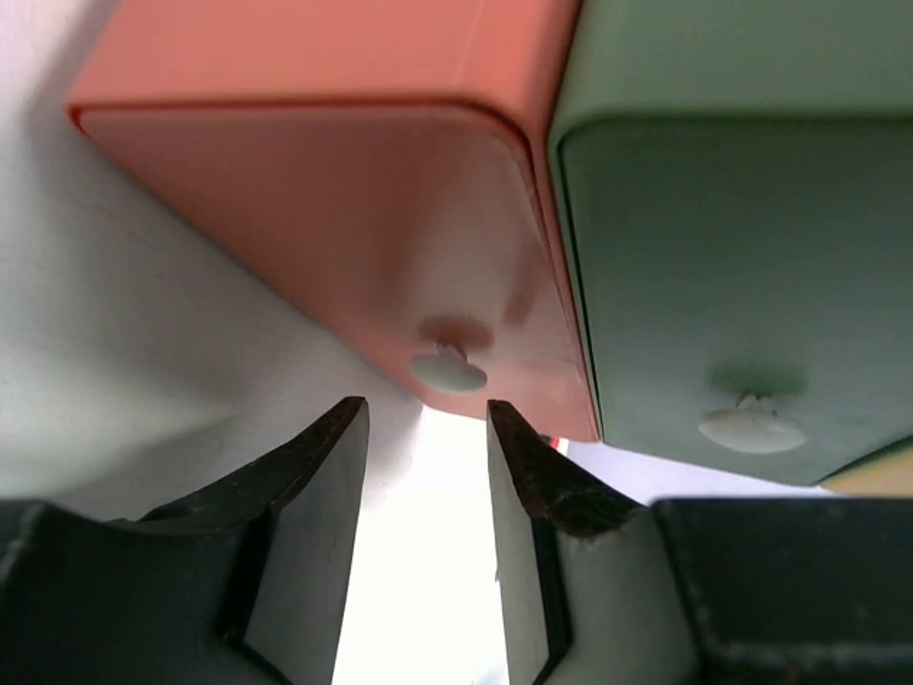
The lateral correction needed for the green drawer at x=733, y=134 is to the right.
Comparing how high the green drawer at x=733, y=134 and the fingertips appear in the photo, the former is higher.
